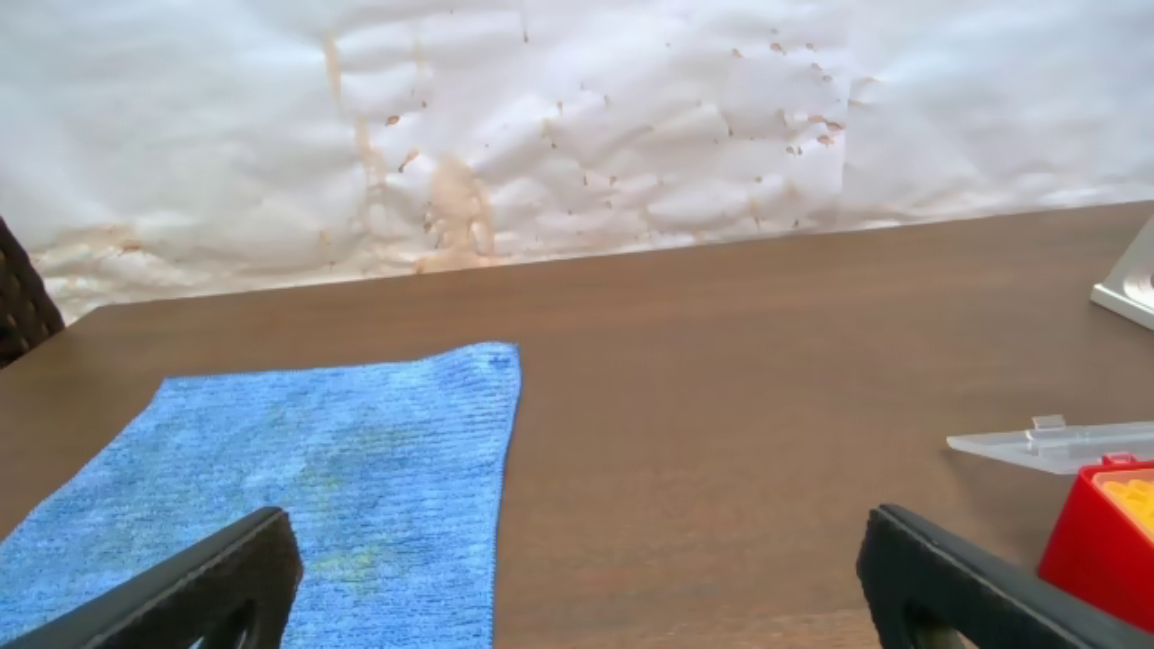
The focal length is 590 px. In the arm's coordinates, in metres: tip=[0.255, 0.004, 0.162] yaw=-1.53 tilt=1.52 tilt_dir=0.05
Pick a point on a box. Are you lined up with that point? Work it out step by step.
Box: at (1104, 532)
Going straight down, the gripper lands: below the picture
Gap right in the picture ≈ 0.185 m
Gap up in the picture ≈ 0.097 m
Picture right, in the arm's axes = (cos(yaw), sin(yaw)) = (cos(-1.53), sin(-1.53)) = (0.041, -0.999)
Picture up, in the arm's axes = (-sin(yaw), cos(yaw)) = (0.999, 0.041)
Move = gap right × picture right + gap up × picture up = 0.185 × (0.041, -0.999) + 0.097 × (0.999, 0.041) = (0.104, -0.181) m
Goal = tip + move = (0.255, 0.004) + (0.104, -0.181) = (0.359, -0.177) m
Length of the move = √(0.104² + (-0.181)²) = 0.209 m
Lined up (within 0.02 m)? 0.209 ≥ 0.02, so no
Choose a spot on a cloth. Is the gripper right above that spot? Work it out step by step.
Cloth: at (307, 485)
Going straight down, the gripper lands: below the picture
Gap right in the picture ≈ -0.184 m
Gap up in the picture ≈ 0.182 m
Picture right, in the arm's axes = (cos(yaw), sin(yaw)) = (cos(-1.53), sin(-1.53)) = (0.041, -0.999)
Picture up, in the arm's axes = (-sin(yaw), cos(yaw)) = (0.999, 0.041)
Move = gap right × picture right + gap up × picture up = -0.184 × (0.041, -0.999) + 0.182 × (0.999, 0.041) = (0.174, 0.191) m
Goal = tip + move = (0.255, 0.004) + (0.174, 0.191) = (0.429, 0.195) m
Length of the move = √(0.174² + 0.191²) = 0.258 m
Lined up (within 0.02 m)? 0.258 ≥ 0.02, so no
